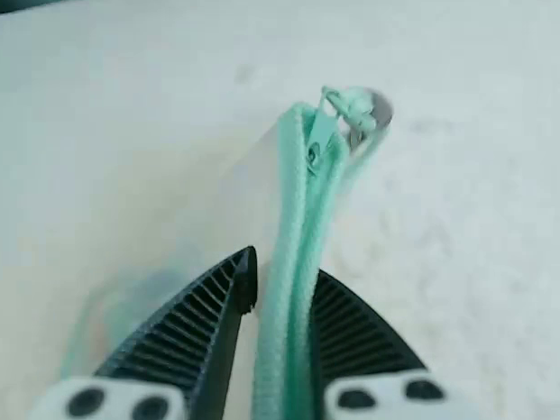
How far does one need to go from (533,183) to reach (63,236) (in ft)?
1.02

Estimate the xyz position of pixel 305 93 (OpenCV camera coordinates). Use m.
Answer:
(0.018, -0.082, 0.283)

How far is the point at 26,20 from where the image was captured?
35.3 cm

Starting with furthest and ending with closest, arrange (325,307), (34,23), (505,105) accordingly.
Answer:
(34,23), (505,105), (325,307)

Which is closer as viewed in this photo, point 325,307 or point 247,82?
point 325,307

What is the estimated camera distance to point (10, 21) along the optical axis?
358mm

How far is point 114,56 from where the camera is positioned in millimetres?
324

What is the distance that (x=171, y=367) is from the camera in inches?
3.43

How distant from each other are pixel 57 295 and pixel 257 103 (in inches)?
7.61

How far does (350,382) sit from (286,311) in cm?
4.0

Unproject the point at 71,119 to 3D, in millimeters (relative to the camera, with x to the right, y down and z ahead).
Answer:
(-161, -70, 318)

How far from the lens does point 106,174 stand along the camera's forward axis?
30.0 centimetres

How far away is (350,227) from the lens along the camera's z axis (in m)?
0.26

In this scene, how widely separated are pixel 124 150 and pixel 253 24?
13.4 cm

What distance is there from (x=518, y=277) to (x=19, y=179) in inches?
13.82

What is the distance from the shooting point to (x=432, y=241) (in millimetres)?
244

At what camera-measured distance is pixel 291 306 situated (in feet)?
0.40

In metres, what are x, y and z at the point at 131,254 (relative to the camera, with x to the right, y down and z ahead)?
(-0.102, 0.031, 0.281)

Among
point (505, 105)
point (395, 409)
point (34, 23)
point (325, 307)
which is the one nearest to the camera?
point (395, 409)

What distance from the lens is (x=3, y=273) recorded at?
0.30 meters

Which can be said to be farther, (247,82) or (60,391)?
(247,82)

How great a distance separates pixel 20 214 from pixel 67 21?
167mm

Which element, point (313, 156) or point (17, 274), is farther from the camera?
point (17, 274)
